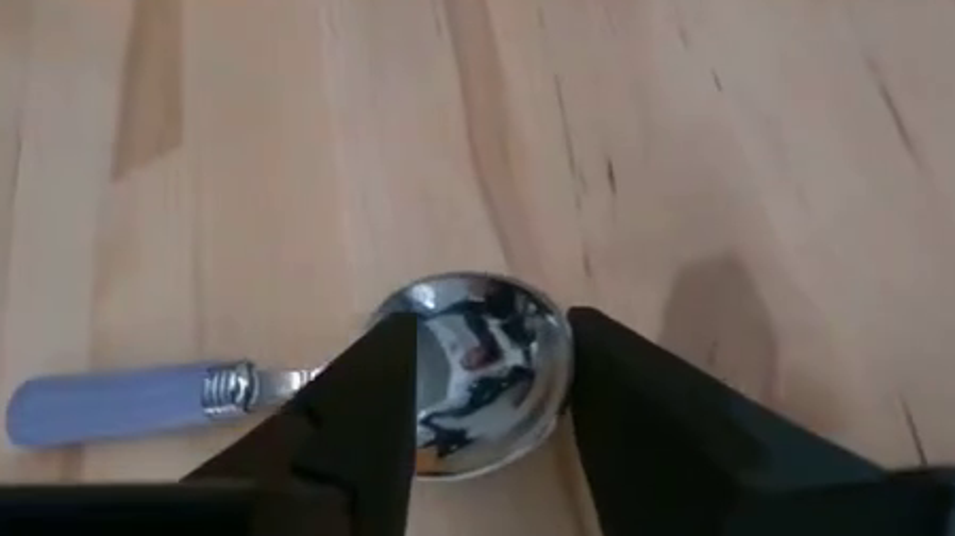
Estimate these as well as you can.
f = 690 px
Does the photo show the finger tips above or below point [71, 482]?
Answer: above
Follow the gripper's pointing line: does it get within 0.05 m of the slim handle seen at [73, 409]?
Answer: no
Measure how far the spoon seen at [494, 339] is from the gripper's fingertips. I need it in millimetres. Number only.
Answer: 8
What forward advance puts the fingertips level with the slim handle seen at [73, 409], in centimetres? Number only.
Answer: 4.9
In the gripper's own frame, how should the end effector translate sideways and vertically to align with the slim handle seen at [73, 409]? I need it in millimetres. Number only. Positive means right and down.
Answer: (-101, 50)
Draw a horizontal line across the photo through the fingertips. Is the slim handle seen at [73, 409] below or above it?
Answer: below
